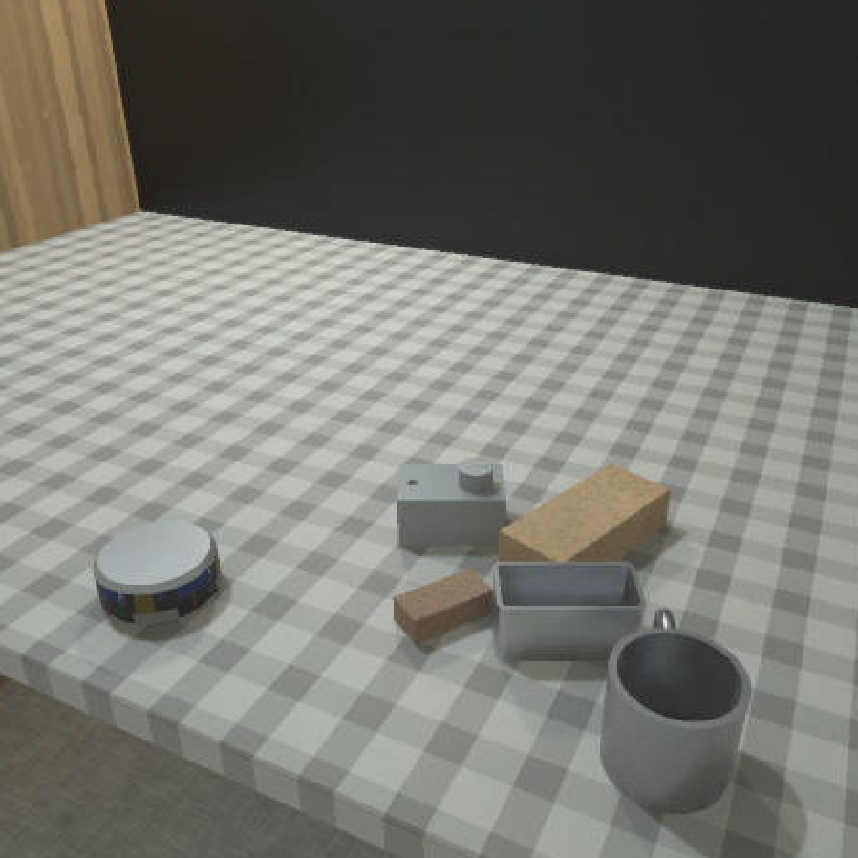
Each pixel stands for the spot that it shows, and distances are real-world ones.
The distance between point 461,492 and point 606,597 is 13.8 cm.
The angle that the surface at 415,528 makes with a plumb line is 0°.
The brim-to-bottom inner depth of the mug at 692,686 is 5.8 cm.
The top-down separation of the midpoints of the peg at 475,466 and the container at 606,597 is 13.8 cm.
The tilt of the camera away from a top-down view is 62°.
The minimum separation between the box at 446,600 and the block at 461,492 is 5.6 cm.
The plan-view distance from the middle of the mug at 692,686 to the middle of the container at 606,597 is 11.2 cm.
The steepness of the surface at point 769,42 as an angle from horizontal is 90°.
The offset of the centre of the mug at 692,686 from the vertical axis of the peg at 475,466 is 25.0 cm.
